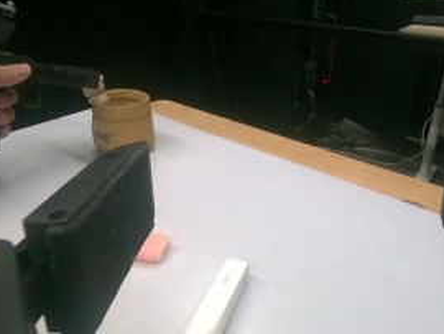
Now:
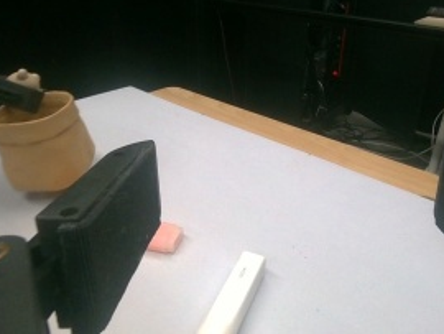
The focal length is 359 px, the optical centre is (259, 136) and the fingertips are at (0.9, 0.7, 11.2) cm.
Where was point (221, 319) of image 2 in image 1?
[205, 323]
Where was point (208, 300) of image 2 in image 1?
[192, 305]
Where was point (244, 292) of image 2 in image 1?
[227, 297]
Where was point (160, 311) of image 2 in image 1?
[147, 318]
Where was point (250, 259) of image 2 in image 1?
[234, 265]
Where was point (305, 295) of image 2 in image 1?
[287, 298]
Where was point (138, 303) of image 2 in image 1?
[126, 311]
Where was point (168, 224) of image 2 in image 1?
[156, 234]
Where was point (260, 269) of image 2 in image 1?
[243, 274]
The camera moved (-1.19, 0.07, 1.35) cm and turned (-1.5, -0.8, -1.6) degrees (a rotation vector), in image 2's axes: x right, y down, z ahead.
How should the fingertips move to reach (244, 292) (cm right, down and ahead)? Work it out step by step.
In image 1: (227, 297)
Lens distortion: small
Without the rotation = (227, 297) rotated by (1.5, 0.8, 1.6) degrees = (228, 285)
Shift in x = 228 − 244 = -16 px
Pixels from centre = 228 − 259 = -31 px
Depth = (focal length × move right − pixels from centre × move ahead) / shift = (359 × (-1.19) − (-31) × 1.35) / (-16) = (-427.21 − (-41.85)) / (-16) = -385.36 / (-16) = 24.1 cm
Right of the camera = (x − centre x) × depth / focal length = (244 − 259) × 24.1 / 359 = -1.0 cm
Down from the camera = (y − centre y) × depth / focal length = (292 − 136) × 24.1 / 359 = 10.5 cm
Offset = (right, down, depth) − fingertips = (-1.0, 10.5, 24.1) − (0.9, 0.7, 11.2) = (-1.9, 9.8, 12.9) cm
Between the fingers? no
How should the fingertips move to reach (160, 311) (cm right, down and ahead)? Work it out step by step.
In image 1: (147, 318)
Lens distortion: small
Without the rotation = (147, 318) rotated by (1.5, 0.8, 1.6) degrees = (149, 303)
Shift in x = 149 − 160 = -11 px
Pixels from centre = 149 − 259 = -110 px
Depth = (focal length × move right − pixels from centre × move ahead) / shift = (359 × (-1.19) − (-110) × 1.35) / (-11) = (-427.21 − (-148.5)) / (-11) = -278.71 / (-11) = 25.3 cm
Right of the camera ≈ -7.1 cm
Down from the camera ≈ 12.5 cm
Offset = (right, down, depth) − fingertips = (-7.1, 12.5, 25.3) − (0.9, 0.7, 11.2) = (-8.0, 11.8, 14.1) cm
Between the fingers? no
